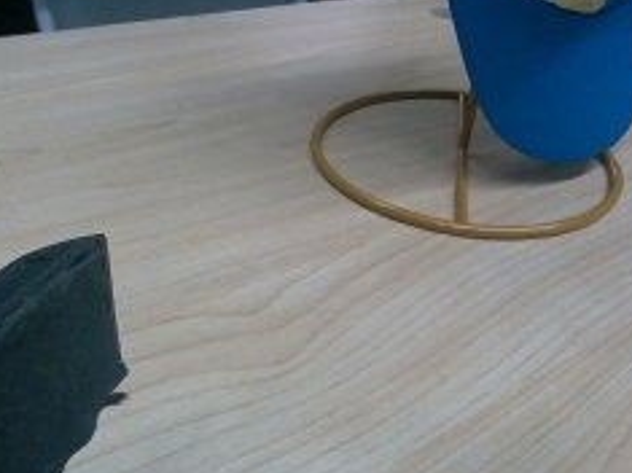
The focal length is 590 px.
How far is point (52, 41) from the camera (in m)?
0.425
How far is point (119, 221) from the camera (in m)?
0.245
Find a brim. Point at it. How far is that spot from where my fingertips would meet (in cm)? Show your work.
Where the fingertips would meet: pixel (388, 281), depth ≈ 11.4 cm
Brim: pixel (555, 60), depth ≈ 25.0 cm
Ahead = object depth - fingertip depth = 25.0 - 11.4 = 13.6 cm
Right of the fingertips ≈ 8.3 cm
Down from the fingertips ≈ -8.6 cm
Total distance = sqrt(ahead^2 + right^2 + down^2) = sqrt(13.6^2 + 8.3^2 + (-8.6)^2) = 18.1 cm
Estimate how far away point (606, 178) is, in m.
0.297
